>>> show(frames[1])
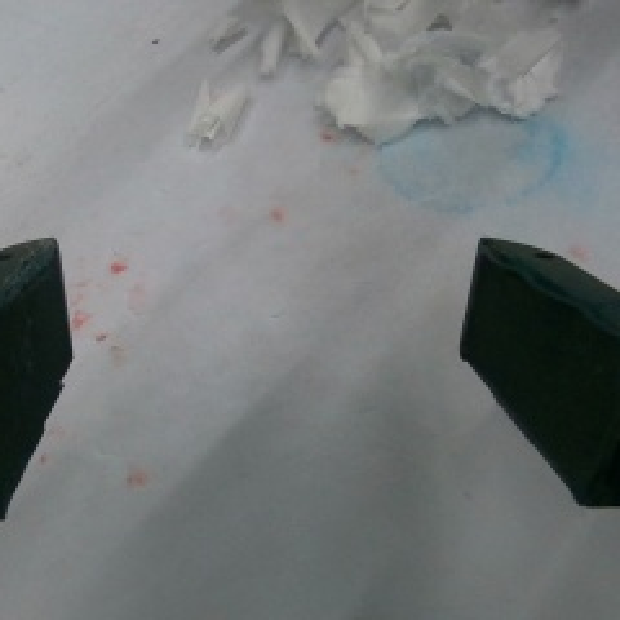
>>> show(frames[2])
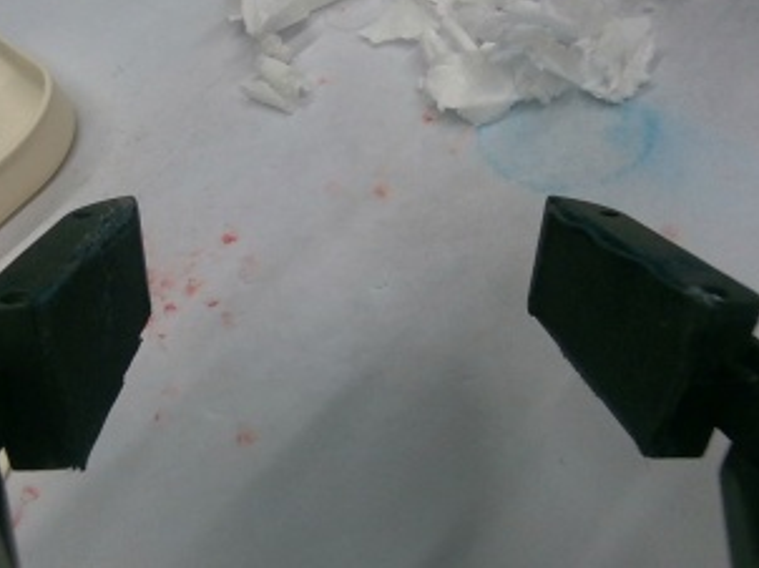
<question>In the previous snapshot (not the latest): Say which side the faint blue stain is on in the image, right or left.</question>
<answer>Right.</answer>
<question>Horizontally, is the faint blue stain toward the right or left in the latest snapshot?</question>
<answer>Right.</answer>
